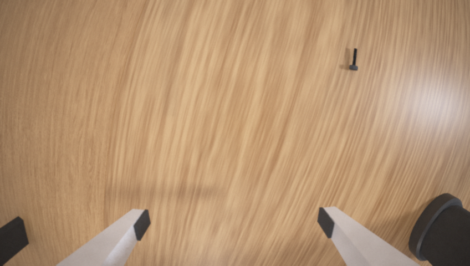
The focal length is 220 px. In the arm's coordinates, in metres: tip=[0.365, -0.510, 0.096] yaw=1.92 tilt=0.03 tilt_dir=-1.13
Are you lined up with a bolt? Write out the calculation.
Bolt: pixel (354, 61)
Spot straight below the gripper: (235, 186)
Gap right in the picture ≈ 0.093 m
Gap up in the picture ≈ 0.100 m
Picture right, in the arm's axes = (cos(yaw), sin(yaw)) = (cos(1.92), sin(1.92)) = (-0.342, 0.940)
Picture up, in the arm's axes = (-sin(yaw), cos(yaw)) = (-0.940, -0.342)
Move = gap right · picture right + gap up · picture up = 0.093 · (-0.342, 0.940) + 0.100 · (-0.940, -0.342) = (-0.126, 0.053) m
Goal = tip + move = (0.365, -0.510) + (-0.126, 0.053) = (0.239, -0.457) m
Distance to move = √((-0.126)² + 0.053²) = 0.137 m
Lined up (within 0.02 m)? 0.137 ≥ 0.02, so no
